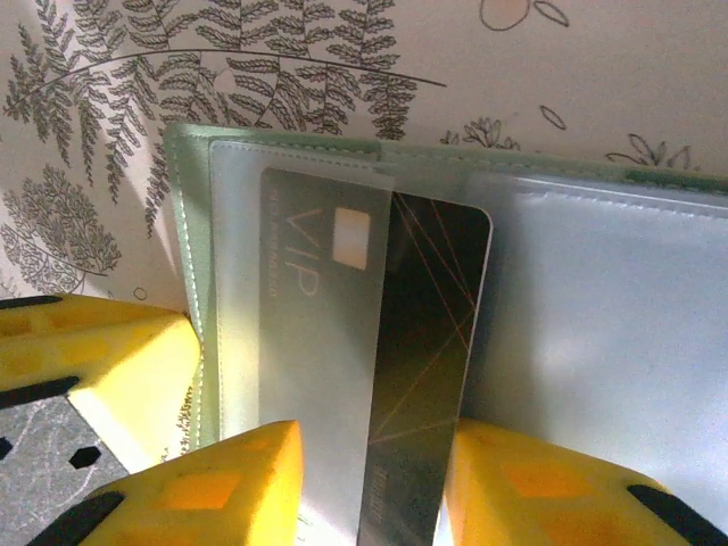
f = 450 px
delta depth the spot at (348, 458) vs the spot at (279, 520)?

around 3.2 centimeters

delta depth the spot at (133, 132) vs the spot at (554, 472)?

around 6.1 centimeters

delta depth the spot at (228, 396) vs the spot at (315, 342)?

around 2.7 centimeters

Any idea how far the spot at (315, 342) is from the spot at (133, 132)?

around 8.5 centimeters

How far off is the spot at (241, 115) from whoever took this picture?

around 11.0 centimeters

